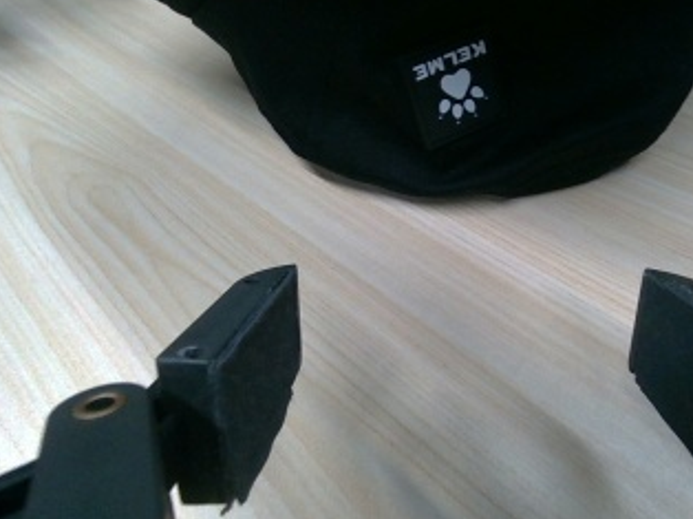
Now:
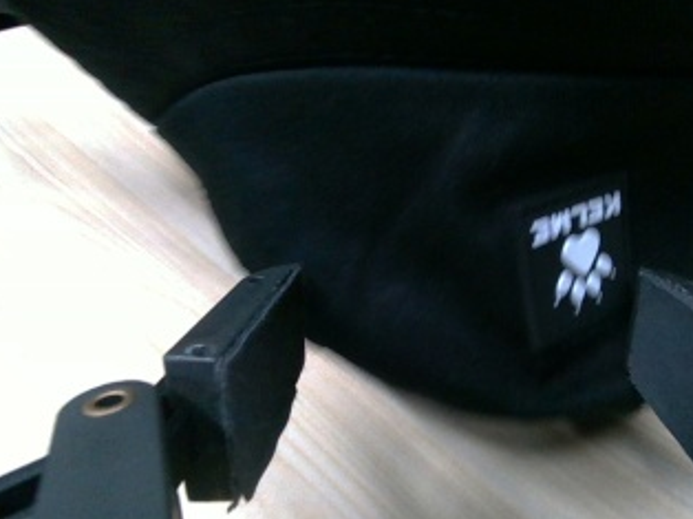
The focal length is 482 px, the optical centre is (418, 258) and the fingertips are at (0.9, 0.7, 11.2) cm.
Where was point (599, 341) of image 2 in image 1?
[483, 146]
